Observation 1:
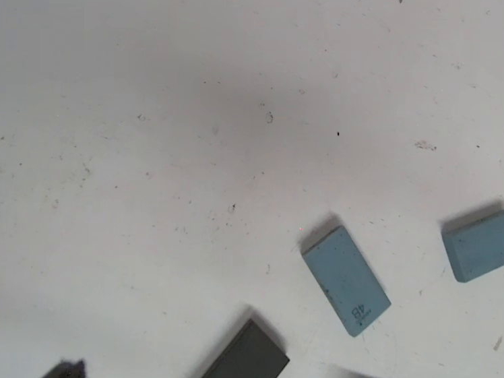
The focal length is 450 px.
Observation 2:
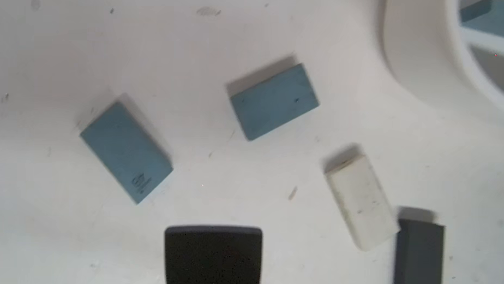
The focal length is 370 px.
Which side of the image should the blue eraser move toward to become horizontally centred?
Right.
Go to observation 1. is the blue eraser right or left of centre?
Right.
